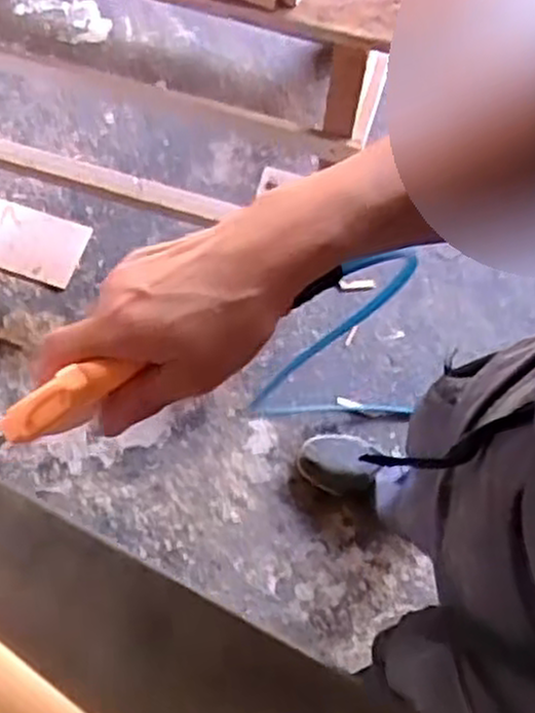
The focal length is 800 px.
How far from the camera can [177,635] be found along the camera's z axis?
0.52 metres

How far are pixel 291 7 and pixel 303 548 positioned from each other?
0.91 metres

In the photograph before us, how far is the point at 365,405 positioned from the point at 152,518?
1.458ft

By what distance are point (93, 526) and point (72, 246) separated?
586 millimetres

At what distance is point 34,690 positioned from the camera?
0.49 meters

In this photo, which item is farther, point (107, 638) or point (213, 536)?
point (213, 536)

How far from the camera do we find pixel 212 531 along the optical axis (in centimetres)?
144.3

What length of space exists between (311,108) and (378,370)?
0.62m

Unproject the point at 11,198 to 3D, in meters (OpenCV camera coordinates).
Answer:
(-0.540, -0.333, 1.667)

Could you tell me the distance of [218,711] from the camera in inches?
19.75

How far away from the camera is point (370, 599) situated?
4.625ft

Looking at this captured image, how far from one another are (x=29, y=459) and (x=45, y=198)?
0.55 m

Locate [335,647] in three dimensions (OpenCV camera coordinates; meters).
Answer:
(0.114, 0.496, 1.376)

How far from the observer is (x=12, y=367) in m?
1.53

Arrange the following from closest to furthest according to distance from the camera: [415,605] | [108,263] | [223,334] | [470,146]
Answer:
[223,334] → [415,605] → [108,263] → [470,146]

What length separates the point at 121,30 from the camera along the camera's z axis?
5.842 ft

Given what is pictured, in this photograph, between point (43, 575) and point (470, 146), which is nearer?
point (43, 575)

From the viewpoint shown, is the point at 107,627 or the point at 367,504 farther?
the point at 367,504

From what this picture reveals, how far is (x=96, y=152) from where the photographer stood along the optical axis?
1729 mm

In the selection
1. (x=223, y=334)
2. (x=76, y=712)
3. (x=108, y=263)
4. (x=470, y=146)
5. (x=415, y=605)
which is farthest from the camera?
(x=470, y=146)

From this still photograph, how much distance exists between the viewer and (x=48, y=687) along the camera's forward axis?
1.632 feet

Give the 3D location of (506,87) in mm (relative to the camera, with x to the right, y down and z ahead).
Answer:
(725, -818, 2526)

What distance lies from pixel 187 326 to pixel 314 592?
3.679 ft
